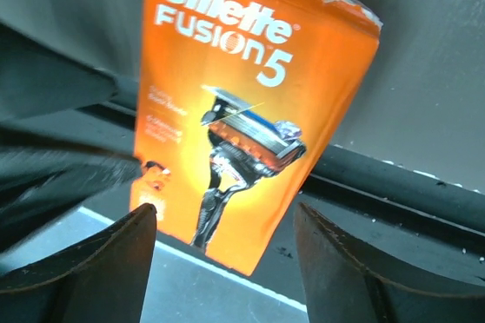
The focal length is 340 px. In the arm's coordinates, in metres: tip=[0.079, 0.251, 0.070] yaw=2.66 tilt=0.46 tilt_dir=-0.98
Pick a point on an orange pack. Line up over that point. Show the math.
Orange pack: at (256, 56)
Spot straight below the gripper: (254, 160)
Error right in the picture: about -0.001 m
Error up in the picture: about 0.055 m
Picture right, in the arm's axes = (cos(yaw), sin(yaw)) = (cos(2.66), sin(2.66)) = (-0.886, 0.463)
Picture up, in the arm's axes = (-sin(yaw), cos(yaw)) = (-0.463, -0.886)
Move = error right * picture right + error up * picture up = -0.001 * (-0.886, 0.463) + 0.055 * (-0.463, -0.886) = (-0.025, -0.049) m
Target = tip + move = (0.079, 0.251) + (-0.025, -0.049) = (0.054, 0.202) m
Length of the move = sqrt((-0.025)^2 + (-0.049)^2) = 0.055 m
Already lined up (within 0.02 m)? 0.055 >= 0.02, so no
